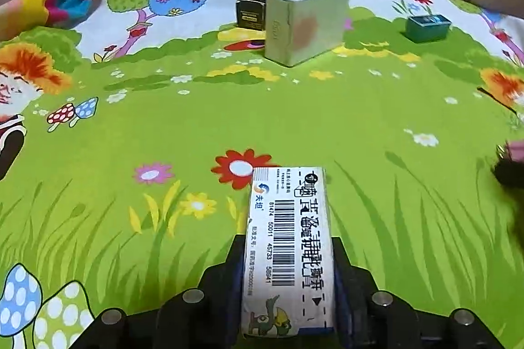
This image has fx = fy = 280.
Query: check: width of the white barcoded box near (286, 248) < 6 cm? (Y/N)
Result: Y
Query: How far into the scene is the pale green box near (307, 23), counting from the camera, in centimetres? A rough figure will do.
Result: 22 cm or so.
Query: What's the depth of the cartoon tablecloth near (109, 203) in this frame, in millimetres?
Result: Close to 141 mm.
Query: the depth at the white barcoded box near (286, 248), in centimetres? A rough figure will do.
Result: Somewhere near 10 cm.
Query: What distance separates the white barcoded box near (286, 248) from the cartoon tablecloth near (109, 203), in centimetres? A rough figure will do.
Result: Straight line: 11 cm.
